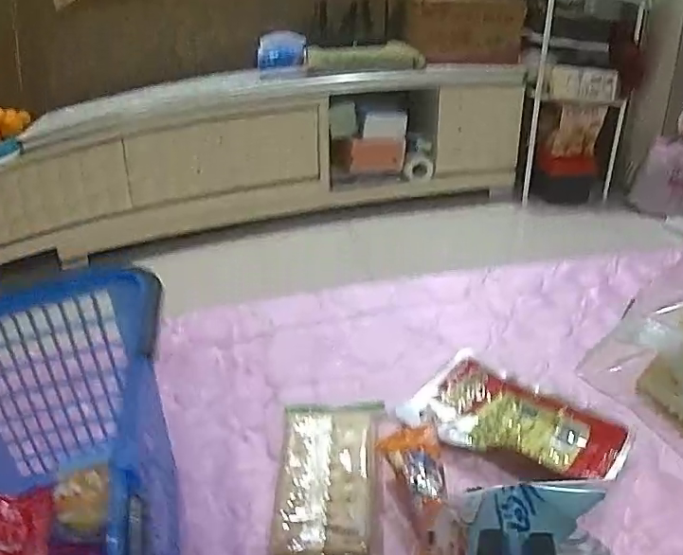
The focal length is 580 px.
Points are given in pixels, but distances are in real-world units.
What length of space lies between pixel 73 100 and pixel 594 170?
5.462 ft

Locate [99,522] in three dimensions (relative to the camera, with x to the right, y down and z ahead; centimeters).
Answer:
(-14.8, 12.8, 29.5)

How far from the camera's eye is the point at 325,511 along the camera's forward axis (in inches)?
11.79

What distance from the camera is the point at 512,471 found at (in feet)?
1.059

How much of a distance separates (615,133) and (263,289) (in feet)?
3.774

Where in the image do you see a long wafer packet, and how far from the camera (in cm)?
(325, 497), 30.8 cm

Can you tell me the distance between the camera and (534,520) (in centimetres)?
11.4

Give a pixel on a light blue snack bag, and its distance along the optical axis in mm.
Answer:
(538, 516), 114 mm

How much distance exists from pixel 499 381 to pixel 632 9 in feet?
5.124

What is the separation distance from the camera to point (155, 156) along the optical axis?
148.1 cm

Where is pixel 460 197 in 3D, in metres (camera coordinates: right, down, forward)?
(0.358, -0.251, 1.766)

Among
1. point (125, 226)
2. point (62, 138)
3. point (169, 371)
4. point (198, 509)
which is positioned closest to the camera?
point (198, 509)

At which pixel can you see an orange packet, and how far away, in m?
[422, 507], 0.278 m

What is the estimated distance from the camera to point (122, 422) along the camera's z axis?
0.695ft

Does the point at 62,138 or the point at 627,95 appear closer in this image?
the point at 62,138

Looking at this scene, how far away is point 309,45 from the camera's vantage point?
1672 millimetres

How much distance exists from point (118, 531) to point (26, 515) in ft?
0.676

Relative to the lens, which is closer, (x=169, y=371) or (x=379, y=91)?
(x=169, y=371)

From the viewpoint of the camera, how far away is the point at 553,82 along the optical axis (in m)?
1.526

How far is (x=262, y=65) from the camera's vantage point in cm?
152.4

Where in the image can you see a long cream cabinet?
[238, 156]
